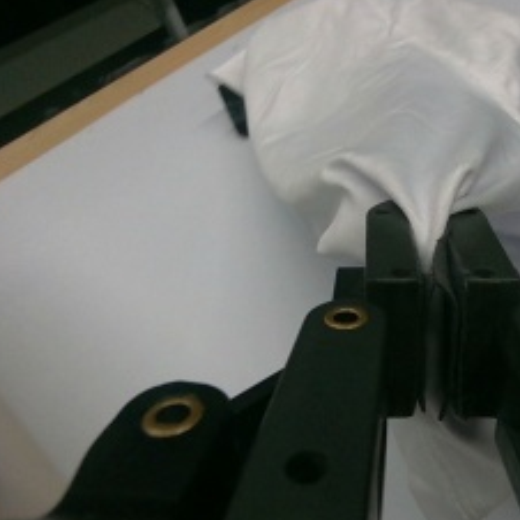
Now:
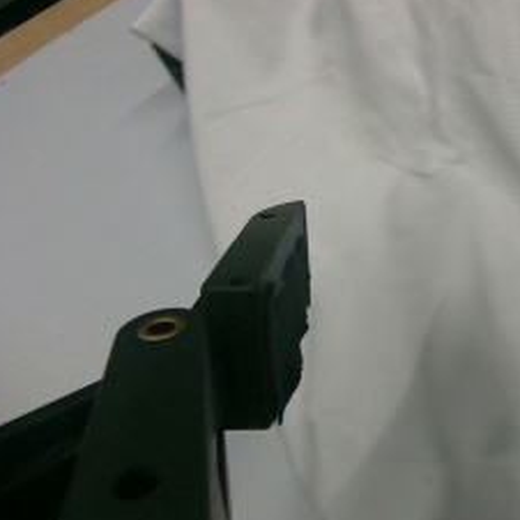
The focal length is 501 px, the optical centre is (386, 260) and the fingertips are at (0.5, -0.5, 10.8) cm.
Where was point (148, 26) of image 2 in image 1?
[224, 73]
